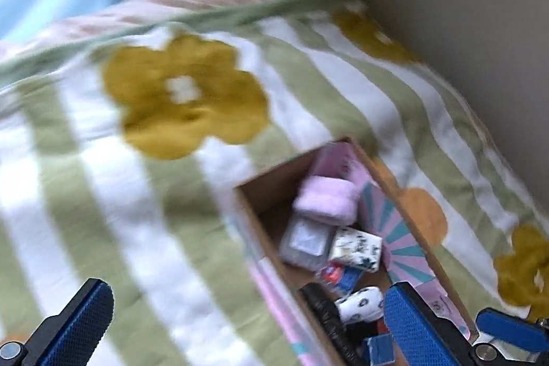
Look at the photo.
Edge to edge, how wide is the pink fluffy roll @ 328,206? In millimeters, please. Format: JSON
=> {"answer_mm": 77}
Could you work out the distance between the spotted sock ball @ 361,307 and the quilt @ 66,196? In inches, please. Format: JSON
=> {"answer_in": 15.7}
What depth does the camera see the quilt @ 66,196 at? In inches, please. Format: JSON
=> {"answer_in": 14.6}
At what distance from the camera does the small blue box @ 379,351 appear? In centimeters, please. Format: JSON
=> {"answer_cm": 34.0}
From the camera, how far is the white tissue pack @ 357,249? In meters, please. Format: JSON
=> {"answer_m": 0.389}
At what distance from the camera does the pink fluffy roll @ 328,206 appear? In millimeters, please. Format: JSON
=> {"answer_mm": 385}
